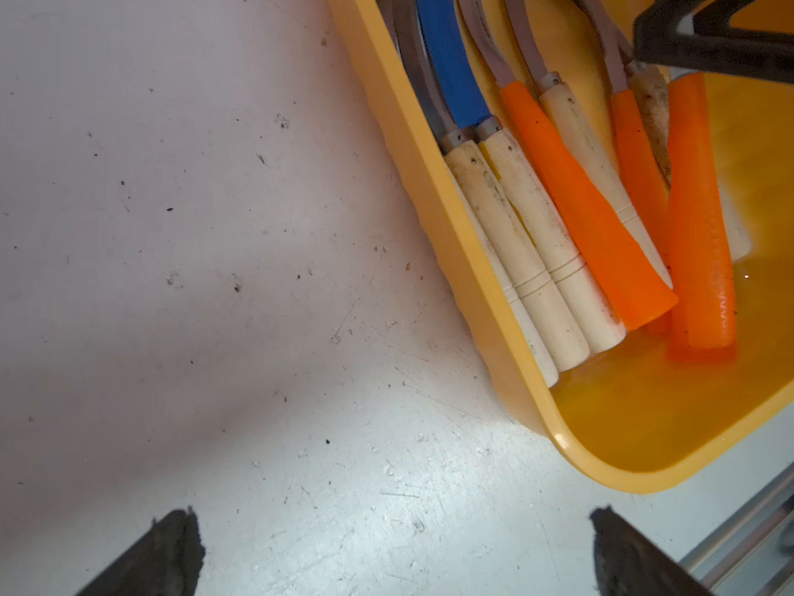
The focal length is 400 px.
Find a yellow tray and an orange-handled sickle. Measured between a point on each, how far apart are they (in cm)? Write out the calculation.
Yellow tray: at (642, 419), depth: about 19.8 cm
Orange-handled sickle: at (638, 294), depth: about 20.9 cm
Difference across the image: about 5.8 cm
Depth difference = 20.9 - 19.8 = 1.1 cm
Total distance = sqrt(difference across the image^2 + depth difference^2) = sqrt(5.8^2 + 1.1^2) = 5.9 cm
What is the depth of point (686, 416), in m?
0.189
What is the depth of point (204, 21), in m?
0.212
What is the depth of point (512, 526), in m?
0.220
